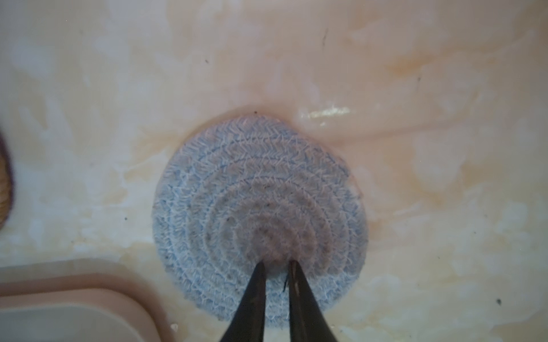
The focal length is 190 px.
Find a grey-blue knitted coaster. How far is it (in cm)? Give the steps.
Location: (257, 196)
Opposite edges: (163, 262), (351, 182)
Size in the image = √((351 - 163)² + (262 - 182)²) = 204 px
True size ≈ 10.1 cm
Depth = focal length × true size / size in the image = 190 × 10.1 / 204 = 9.4 cm
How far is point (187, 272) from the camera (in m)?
0.098
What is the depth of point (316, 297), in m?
0.103
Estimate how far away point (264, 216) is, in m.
0.089
